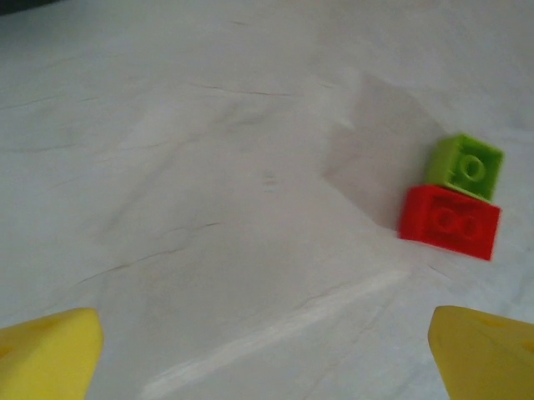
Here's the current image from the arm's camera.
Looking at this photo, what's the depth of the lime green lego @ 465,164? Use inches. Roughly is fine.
7 inches
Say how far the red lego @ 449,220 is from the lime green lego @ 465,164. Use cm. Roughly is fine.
4 centimeters
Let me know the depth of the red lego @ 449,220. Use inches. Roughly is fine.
7 inches
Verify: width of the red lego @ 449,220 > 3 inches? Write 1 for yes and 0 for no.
0
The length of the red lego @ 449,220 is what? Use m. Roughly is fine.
0.05 meters
